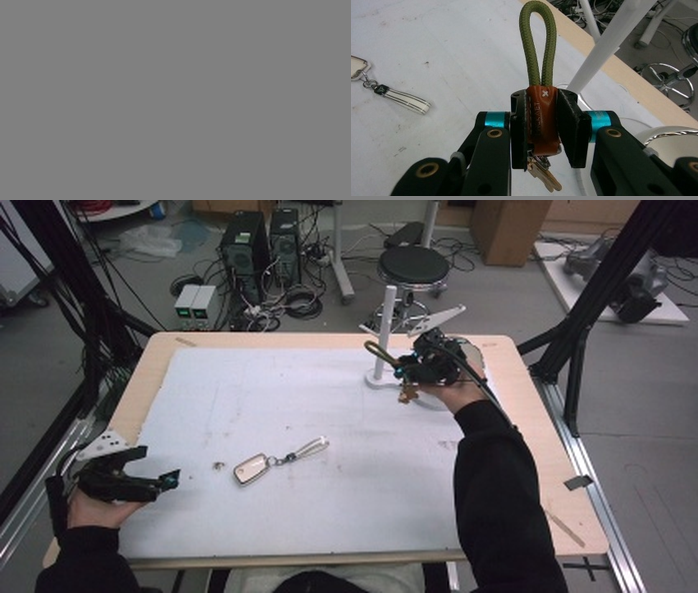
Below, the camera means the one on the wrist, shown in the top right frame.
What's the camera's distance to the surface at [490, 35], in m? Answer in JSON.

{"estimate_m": 0.352}

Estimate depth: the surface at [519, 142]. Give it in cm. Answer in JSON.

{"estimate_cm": 7.8}

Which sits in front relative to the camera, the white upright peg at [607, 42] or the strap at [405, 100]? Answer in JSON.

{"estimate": "white upright peg"}

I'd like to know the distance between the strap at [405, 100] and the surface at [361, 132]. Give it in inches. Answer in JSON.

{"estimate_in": 2.8}

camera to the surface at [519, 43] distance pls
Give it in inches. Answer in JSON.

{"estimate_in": 13.8}

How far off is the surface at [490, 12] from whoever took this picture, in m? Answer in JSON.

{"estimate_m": 0.382}

